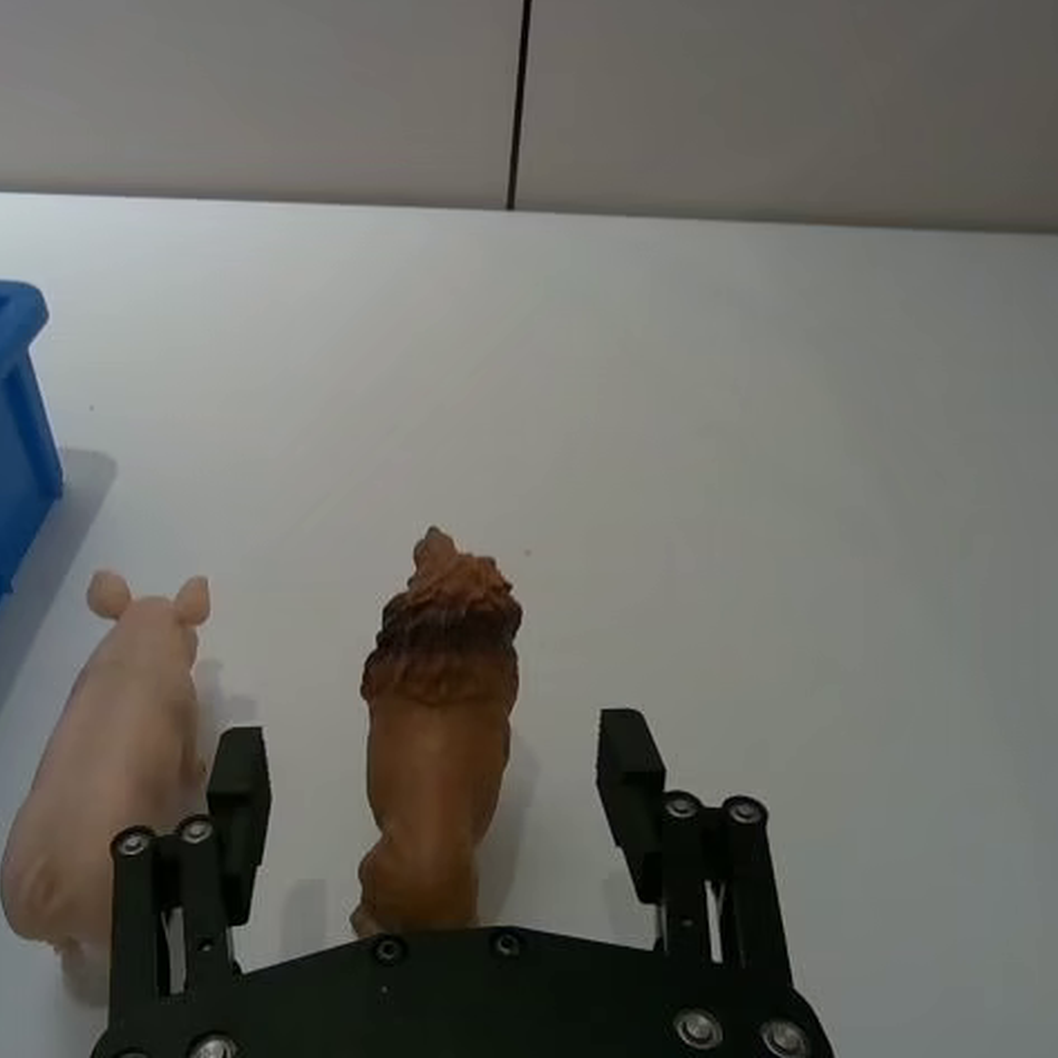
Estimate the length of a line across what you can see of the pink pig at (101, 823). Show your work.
Real size ≈ 8.3 cm
Edge pixels: (60, 951), (174, 597)
Apparent size = √((174 − 60)² + (951 − 597)²) = 372 px
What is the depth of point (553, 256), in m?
0.462
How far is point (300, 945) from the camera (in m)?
0.201
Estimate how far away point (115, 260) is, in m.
0.456
